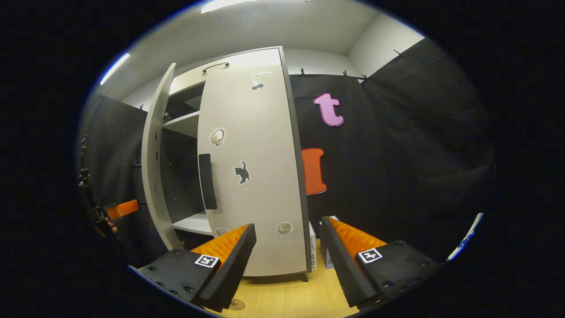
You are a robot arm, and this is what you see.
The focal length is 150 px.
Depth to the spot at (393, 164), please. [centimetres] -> 72.8 centimetres
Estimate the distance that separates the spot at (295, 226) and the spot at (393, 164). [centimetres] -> 80.6 centimetres
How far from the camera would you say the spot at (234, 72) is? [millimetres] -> 410 millimetres
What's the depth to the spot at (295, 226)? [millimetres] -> 354 millimetres
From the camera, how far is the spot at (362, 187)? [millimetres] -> 804 millimetres
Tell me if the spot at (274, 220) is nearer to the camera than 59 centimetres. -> yes
